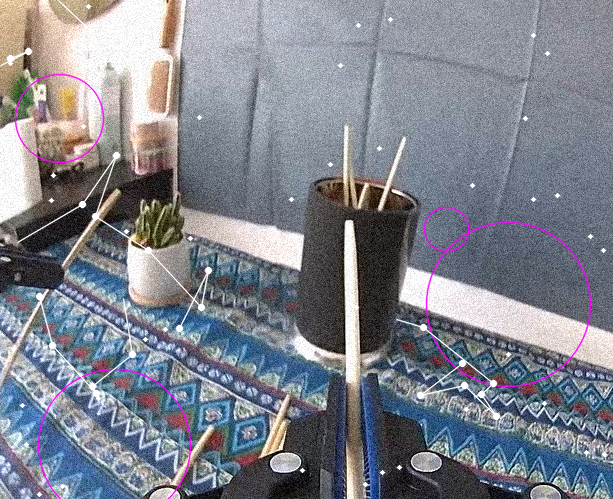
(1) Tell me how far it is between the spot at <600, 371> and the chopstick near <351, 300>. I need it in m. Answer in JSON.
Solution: {"value_m": 0.436}
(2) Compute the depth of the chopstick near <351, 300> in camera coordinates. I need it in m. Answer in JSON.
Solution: {"value_m": 0.151}
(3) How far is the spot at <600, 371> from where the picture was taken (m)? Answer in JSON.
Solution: {"value_m": 0.371}
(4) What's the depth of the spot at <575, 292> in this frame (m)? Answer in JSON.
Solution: {"value_m": 0.456}
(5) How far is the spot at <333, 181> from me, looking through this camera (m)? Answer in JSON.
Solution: {"value_m": 0.394}
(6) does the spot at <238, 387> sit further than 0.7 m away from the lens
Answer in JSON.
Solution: {"value": false}
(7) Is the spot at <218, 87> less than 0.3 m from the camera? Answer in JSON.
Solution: {"value": false}
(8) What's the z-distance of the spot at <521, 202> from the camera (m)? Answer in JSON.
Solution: {"value_m": 0.460}
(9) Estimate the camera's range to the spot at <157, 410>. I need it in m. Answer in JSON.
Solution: {"value_m": 0.300}
